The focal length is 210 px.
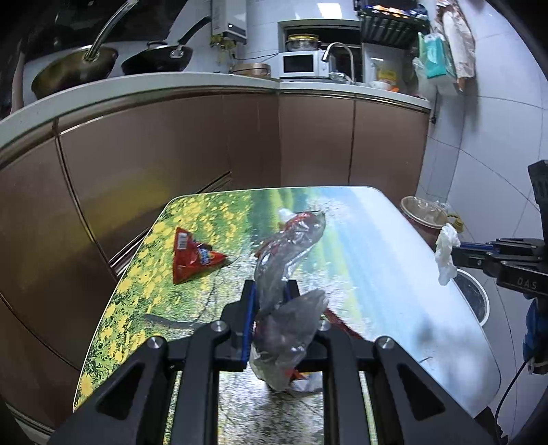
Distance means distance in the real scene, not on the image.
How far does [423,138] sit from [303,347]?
130.4 cm

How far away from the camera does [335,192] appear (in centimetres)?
52.0

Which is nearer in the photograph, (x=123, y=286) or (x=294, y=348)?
(x=294, y=348)

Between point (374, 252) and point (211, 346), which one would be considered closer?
point (211, 346)

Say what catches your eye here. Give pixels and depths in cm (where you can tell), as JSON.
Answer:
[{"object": "white microwave", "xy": [301, 63], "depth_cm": 127.8}, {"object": "pale countertop", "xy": [192, 80], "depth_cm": 45.7}, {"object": "curved chrome tap", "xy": [352, 64], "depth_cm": 106.4}, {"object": "dish rack", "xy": [390, 20]}, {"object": "wall", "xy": [496, 136]}]

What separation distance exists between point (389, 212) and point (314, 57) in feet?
4.949

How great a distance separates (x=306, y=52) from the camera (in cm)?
120.3

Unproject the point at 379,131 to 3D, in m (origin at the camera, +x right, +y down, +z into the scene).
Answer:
(0.611, -0.556, 0.977)

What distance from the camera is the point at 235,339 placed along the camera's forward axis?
0.075 metres

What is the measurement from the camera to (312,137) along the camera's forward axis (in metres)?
1.154

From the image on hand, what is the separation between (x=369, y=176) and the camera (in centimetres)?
115.2

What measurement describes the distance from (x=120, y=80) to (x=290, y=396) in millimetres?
591

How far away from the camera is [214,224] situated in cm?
42.2

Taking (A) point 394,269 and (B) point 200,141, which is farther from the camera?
(B) point 200,141

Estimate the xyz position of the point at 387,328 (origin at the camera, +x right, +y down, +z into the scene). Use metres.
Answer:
(0.147, 0.124, 0.215)

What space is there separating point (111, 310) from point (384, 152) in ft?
4.375

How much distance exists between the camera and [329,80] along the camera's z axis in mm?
1279

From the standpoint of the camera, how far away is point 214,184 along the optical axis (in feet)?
2.347
